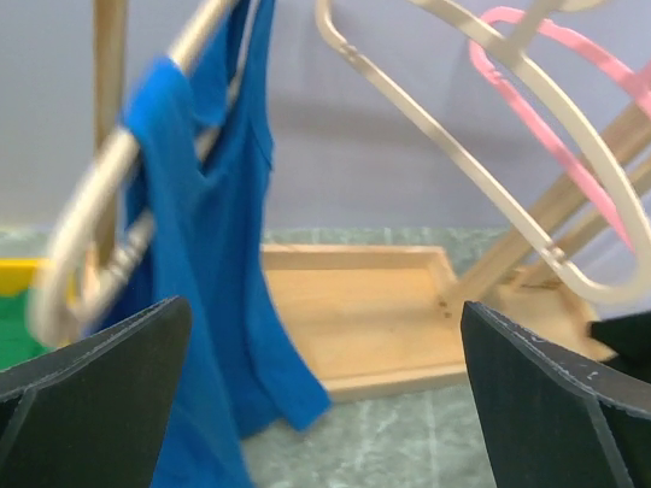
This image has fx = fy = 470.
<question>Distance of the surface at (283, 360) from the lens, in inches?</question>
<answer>22.3</answer>
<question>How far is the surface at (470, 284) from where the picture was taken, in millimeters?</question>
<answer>728</answer>
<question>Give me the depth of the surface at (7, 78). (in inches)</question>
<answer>19.9</answer>
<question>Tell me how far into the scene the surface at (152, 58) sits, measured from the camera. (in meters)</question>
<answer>0.530</answer>
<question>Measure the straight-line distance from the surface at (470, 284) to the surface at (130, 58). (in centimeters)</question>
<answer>55.3</answer>
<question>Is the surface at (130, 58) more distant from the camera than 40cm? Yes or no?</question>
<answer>yes</answer>
